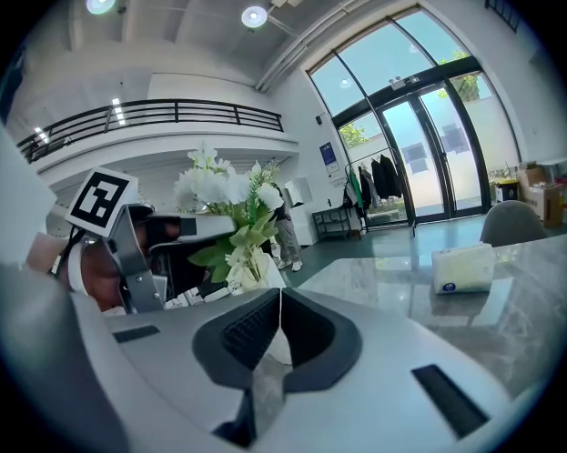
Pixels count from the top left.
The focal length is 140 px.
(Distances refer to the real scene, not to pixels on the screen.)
A straight line from pixel (353, 124) to pixel (322, 191) would be one hundred seventy-five centimetres long.
The distance separating pixel (368, 168) and pixel (392, 229) is roughly one hundred thirty-six centimetres.
Going straight from pixel (207, 124) to pixel (386, 198) covers three hundred fifty-two centimetres.
The z-distance from the camera to pixel (383, 124) is two hundred centimetres.
